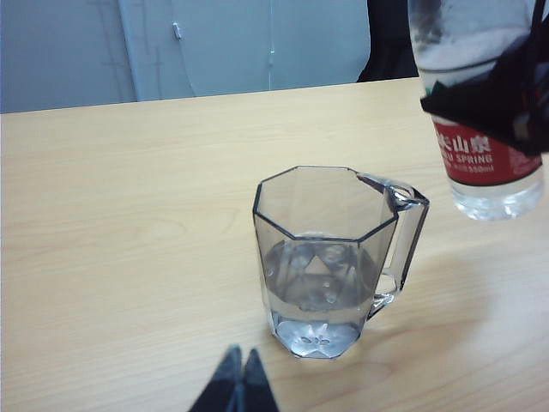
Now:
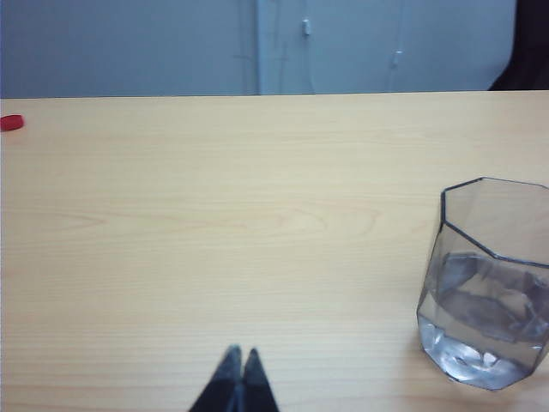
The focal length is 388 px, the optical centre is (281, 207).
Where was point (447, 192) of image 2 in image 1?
[263, 184]
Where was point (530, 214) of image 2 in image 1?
[341, 194]
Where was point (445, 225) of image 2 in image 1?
[257, 216]
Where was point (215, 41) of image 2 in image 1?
[79, 48]
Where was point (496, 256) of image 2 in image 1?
[294, 238]
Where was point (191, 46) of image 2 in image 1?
[51, 55]
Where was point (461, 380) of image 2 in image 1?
[304, 355]
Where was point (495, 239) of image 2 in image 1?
[319, 221]
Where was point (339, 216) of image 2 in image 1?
[200, 219]
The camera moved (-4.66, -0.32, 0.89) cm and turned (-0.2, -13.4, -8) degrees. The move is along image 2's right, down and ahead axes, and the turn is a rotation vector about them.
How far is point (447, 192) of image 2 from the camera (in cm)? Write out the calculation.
In image 1: (263, 184)
Lens distortion: small
Without the rotation = (263, 184) rotated by (0.2, 13.4, 8) degrees = (358, 186)
Parallax in x = 358 − 447 = -89 px
Pixels from centre = 358 − 281 = 77 px
Depth = (focal length × move right − pixels from centre × move ahead) / parallax = (388 × (-4.66) − 77 × 0.89) / (-89) = (-1808.08 − 68.53) / (-89) = -1876.61 / (-89) = 21.1 cm
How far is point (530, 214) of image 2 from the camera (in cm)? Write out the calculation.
In image 1: (341, 194)
Lens distortion: small
Without the rotation = (341, 194) rotated by (0.2, 13.4, 8) degrees = (440, 207)
Parallax in x = 440 − 530 = -90 px
Pixels from centre = 440 − 281 = 159 px
Depth = (focal length × move right − pixels from centre × move ahead) / parallax = (388 × (-4.66) − 159 × 0.89) / (-90) = (-1808.08 − 141.51) / (-90) = -1949.59 / (-90) = 21.7 cm
